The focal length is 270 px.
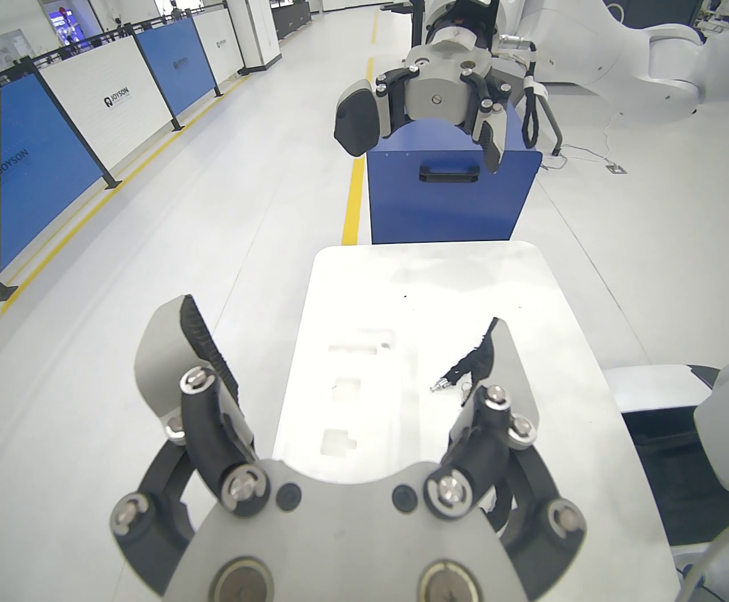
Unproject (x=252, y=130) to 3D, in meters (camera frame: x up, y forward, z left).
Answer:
(2.094, 3.163, 1.150)

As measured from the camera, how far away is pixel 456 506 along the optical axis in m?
0.05

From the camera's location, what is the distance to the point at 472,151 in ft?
2.04

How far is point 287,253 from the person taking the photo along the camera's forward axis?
5.677 feet

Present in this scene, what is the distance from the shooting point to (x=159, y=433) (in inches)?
44.13

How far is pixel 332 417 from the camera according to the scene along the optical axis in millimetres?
466

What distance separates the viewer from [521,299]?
2.009ft

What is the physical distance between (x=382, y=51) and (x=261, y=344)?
20.372 ft

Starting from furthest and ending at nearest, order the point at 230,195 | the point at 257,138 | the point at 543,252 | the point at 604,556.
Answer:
1. the point at 257,138
2. the point at 230,195
3. the point at 543,252
4. the point at 604,556

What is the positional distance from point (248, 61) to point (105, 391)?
6.36m

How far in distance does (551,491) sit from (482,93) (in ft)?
0.87

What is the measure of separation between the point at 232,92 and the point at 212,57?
566mm

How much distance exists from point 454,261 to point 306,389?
1.606ft

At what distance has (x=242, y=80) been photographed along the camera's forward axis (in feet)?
15.69

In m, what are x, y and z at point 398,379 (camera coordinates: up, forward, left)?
(-0.130, 0.491, -0.090)

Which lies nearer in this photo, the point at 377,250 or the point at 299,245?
the point at 377,250

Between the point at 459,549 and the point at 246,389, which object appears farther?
the point at 246,389

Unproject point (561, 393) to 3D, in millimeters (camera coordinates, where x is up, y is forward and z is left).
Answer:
(-155, 476, -385)

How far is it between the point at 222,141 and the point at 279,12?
4.83 m

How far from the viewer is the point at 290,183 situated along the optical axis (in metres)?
2.28

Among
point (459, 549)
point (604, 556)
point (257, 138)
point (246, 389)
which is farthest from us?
point (257, 138)

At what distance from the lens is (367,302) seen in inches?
25.80

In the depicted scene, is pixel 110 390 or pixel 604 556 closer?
pixel 604 556
